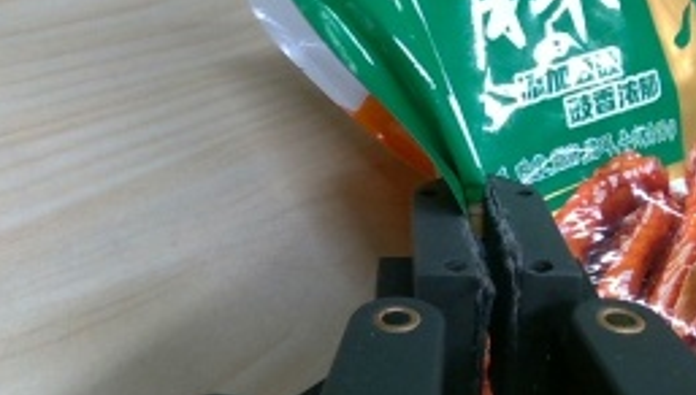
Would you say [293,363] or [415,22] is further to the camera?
[293,363]

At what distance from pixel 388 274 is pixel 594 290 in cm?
3.0

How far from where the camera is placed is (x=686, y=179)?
0.361ft

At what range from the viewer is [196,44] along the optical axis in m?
0.211

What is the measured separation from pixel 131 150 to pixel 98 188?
0.016m

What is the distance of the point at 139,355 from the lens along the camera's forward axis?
0.141m

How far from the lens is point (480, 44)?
9.6 centimetres

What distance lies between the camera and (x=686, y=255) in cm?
10.6

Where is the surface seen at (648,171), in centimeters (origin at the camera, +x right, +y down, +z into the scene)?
(5.8, -0.5, 10.7)

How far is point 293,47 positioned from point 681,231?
4.96 inches

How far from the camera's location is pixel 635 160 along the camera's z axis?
10.6cm

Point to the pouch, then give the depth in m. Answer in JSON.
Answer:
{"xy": [548, 28], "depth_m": 0.098}

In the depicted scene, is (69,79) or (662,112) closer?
(662,112)

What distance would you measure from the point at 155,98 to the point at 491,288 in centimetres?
14.2

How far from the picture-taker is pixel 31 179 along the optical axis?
0.159m

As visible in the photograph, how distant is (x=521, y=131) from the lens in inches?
3.91

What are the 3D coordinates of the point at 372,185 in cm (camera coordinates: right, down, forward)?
(0.9, -0.4, 20.0)
